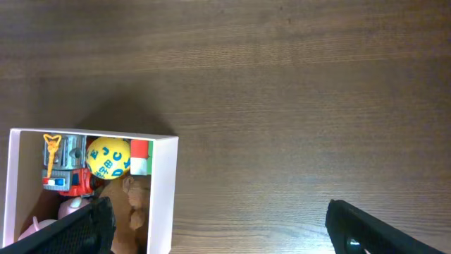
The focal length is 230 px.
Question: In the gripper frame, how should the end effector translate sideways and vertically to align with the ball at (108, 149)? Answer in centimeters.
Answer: 15.7 centimeters left, 8.5 centimeters down.

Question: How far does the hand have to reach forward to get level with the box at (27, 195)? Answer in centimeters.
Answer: ~16.5 centimeters.

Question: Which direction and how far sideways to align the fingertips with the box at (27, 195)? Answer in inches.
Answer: 10.4 inches left.

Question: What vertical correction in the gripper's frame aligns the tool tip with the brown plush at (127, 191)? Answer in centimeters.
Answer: 13.6 centimeters down.

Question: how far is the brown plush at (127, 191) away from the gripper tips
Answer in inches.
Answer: ~10.0 inches.

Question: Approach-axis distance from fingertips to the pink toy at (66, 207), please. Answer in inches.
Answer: ~7.0 inches.

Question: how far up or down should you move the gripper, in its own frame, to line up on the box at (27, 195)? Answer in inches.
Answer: 5.5 inches down.

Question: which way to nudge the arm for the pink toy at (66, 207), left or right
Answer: Left.

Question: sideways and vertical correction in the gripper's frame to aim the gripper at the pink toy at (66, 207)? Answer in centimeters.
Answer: 23.0 centimeters left, 17.3 centimeters down.

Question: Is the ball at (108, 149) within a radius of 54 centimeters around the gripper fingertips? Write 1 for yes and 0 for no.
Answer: 1

